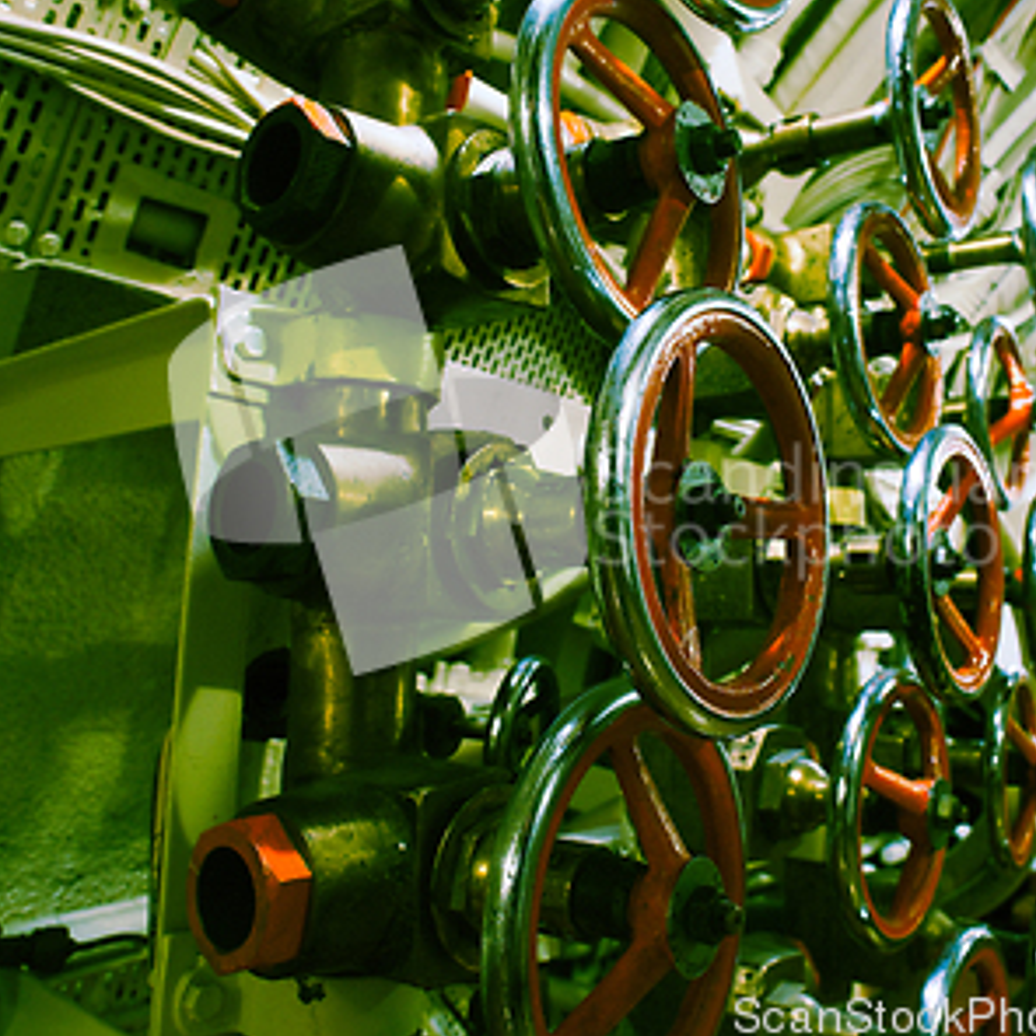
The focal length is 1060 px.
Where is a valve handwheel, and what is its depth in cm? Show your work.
Location: (698, 512)
Edges: (687, 292), (715, 733)
Span in pixels = sqrt((715 - 687)**2 + (733 - 292)**2) = 442 px
Physical span ~ 19.2 cm
Distance = focal length * physical span / span in pixels = 1060 * 19.2 / 442 = 46.0 cm
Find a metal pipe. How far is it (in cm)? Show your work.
Location: (341, 705)
Edges: (313, 607), (355, 764)
Span in pixels = sqrt((355 - 313)**2 + (764 - 607)**2) = 163 px
Physical span ~ 8.4 cm
Distance = focal length * physical span / span in pixels = 1060 * 8.4 / 163 = 54.6 cm
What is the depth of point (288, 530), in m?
0.492
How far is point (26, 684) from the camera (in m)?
0.728
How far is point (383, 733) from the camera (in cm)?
55.1
